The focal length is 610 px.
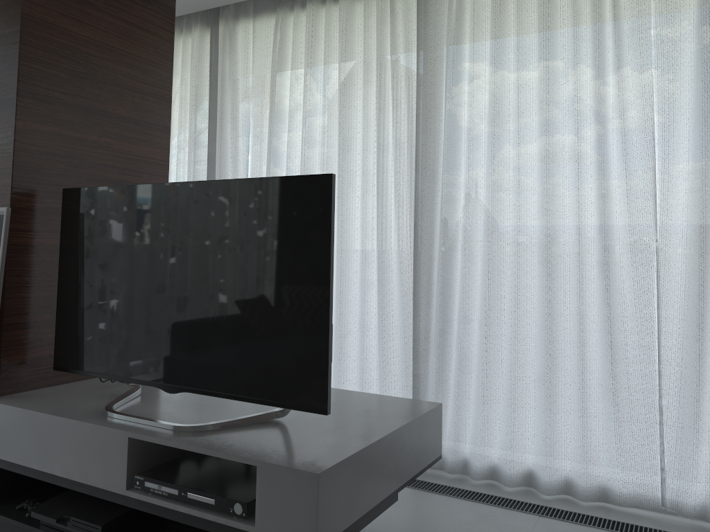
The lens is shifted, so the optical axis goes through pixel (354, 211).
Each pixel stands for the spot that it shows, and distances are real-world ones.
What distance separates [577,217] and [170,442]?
1.91 metres

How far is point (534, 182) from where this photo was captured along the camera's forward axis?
2884mm

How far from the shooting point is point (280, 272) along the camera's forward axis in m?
1.88

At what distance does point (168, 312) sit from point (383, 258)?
135 centimetres

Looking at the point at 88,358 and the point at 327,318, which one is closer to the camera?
the point at 327,318

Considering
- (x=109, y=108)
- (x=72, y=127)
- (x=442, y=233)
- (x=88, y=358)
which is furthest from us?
(x=442, y=233)

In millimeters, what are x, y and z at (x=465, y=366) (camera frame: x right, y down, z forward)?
(531, 744, 2941)

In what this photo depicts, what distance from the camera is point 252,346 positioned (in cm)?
191

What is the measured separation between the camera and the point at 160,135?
2.98 meters

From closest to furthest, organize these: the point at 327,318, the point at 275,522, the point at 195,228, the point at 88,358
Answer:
1. the point at 275,522
2. the point at 327,318
3. the point at 195,228
4. the point at 88,358

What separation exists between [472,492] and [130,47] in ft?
8.36

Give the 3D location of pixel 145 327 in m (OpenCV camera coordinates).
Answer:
(-0.73, 0.40, 2.13)

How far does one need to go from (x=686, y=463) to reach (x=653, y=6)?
6.29 feet

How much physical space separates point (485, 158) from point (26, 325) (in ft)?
6.99

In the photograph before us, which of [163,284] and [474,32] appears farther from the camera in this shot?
[474,32]

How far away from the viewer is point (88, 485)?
1.92 metres

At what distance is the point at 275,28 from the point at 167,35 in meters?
0.77

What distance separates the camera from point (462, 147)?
10.0 feet

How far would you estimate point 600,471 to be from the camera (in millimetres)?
2637

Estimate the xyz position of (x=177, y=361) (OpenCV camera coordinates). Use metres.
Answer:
(-0.59, 0.50, 2.05)

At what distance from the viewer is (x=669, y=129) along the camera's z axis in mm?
2578

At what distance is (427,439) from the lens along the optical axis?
2155mm

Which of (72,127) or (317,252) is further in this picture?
(72,127)
